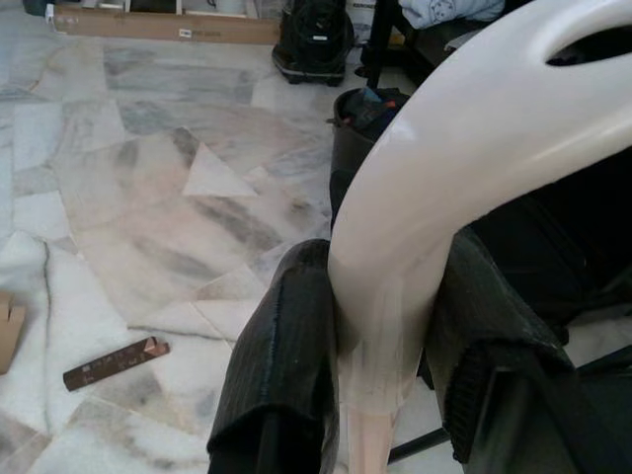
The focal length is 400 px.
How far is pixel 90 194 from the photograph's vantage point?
3.399 ft

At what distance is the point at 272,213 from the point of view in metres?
1.085

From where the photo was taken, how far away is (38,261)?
2.892ft

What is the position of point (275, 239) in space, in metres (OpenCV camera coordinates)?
(-0.109, 0.016, 1.021)

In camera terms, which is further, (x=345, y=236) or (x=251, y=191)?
(x=251, y=191)

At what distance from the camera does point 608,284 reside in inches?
32.46

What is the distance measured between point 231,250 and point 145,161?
42.4 centimetres

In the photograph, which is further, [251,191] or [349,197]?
[251,191]

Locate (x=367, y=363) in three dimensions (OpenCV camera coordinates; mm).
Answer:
(10, 27, 83)

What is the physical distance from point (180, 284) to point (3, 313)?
32.2cm

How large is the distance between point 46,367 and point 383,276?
0.874 metres

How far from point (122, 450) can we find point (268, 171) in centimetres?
79.2

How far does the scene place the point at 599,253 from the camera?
84.0 cm

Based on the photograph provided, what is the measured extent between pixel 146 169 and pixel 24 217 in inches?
12.51

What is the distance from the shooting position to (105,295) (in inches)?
33.40

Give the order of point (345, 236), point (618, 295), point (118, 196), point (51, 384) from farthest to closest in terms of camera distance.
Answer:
point (118, 196) > point (618, 295) > point (51, 384) > point (345, 236)

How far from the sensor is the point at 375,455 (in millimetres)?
127

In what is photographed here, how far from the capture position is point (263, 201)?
1.110 metres

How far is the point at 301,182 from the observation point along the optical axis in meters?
1.191

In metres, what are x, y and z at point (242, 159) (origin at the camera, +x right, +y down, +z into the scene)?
(-0.231, -0.226, 1.229)

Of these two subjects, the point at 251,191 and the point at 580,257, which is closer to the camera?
the point at 580,257

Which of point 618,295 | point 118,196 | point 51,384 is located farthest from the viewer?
point 118,196

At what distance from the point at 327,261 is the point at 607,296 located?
984mm
